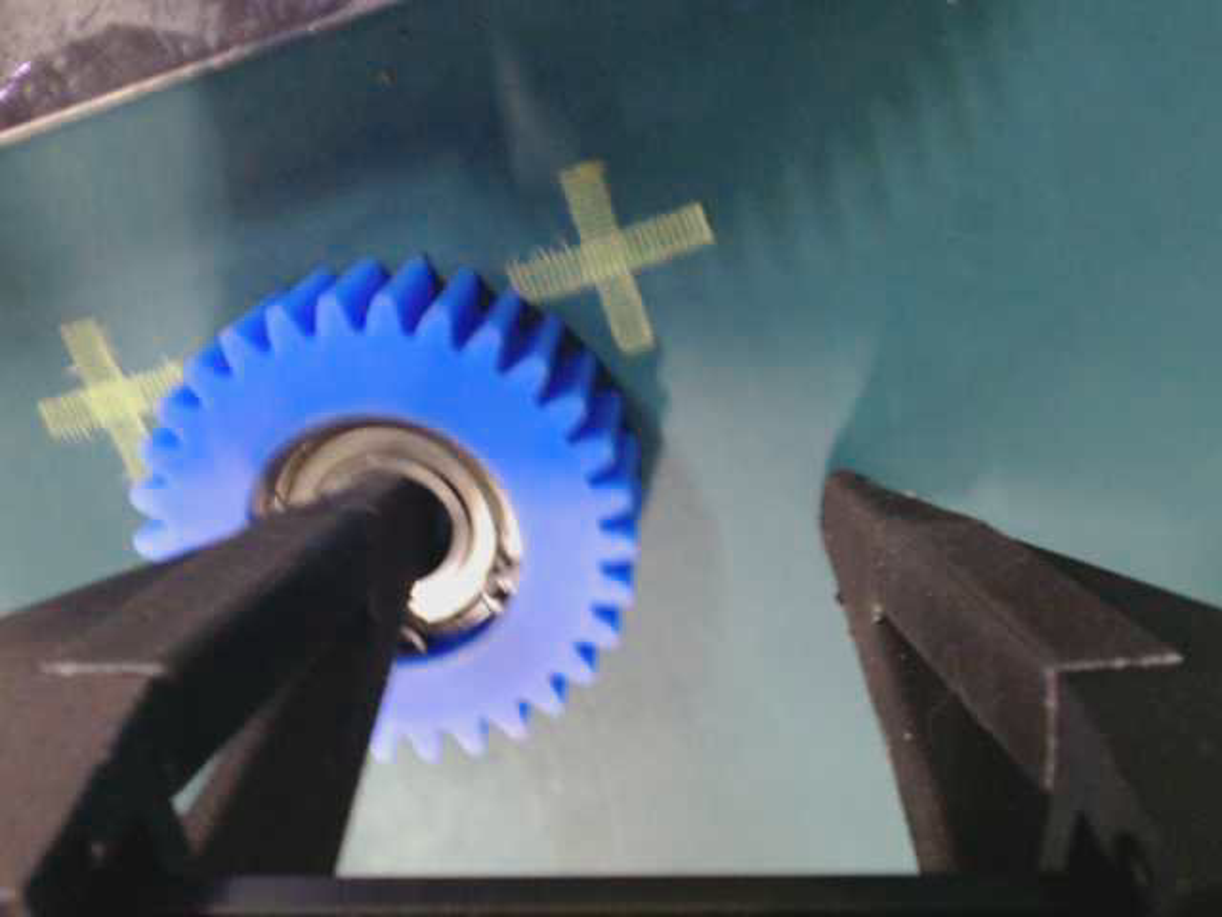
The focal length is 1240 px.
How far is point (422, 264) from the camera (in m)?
0.15
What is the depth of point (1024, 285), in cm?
15.3
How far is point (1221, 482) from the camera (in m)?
0.16
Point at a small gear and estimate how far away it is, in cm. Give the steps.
Pixel: (556, 447)
Endpoints: (223, 328), (600, 652)
Apparent size = √((600 − 223)² + (652 − 328)²) = 497 px
Real size ≈ 6.4 cm
Depth = focal length × real size / apparent size = 1240 × 6.4 / 497 = 16.0 cm
